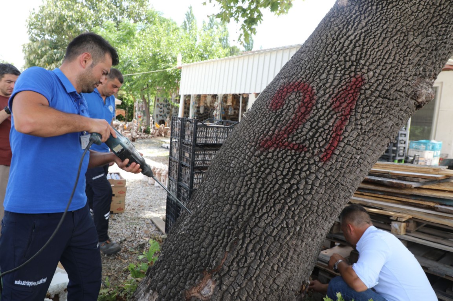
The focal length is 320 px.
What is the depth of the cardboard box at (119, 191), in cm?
545.7
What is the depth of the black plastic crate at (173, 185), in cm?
472.7
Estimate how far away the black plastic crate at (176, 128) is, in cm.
455.5
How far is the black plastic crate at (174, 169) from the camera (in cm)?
468.0
